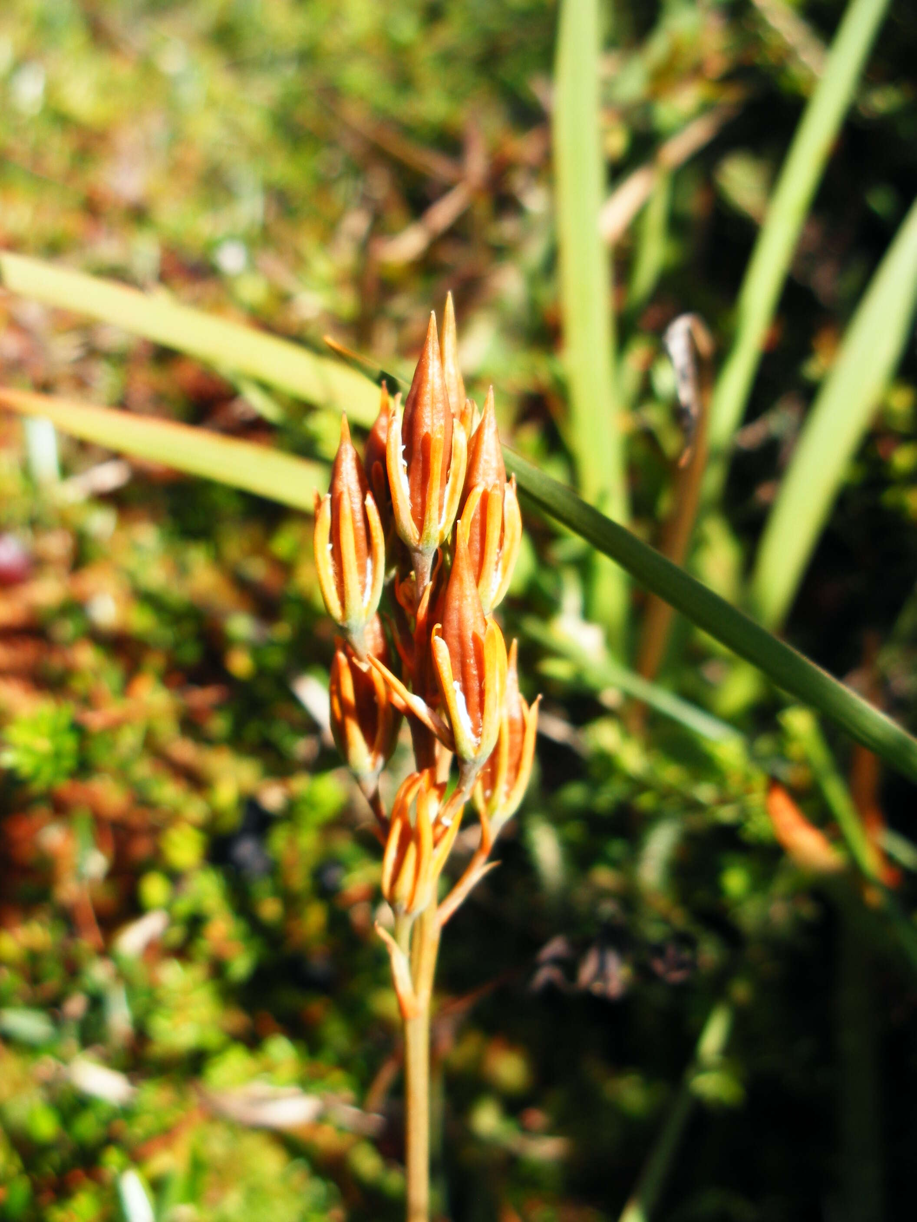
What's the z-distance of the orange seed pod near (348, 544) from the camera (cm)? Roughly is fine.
5

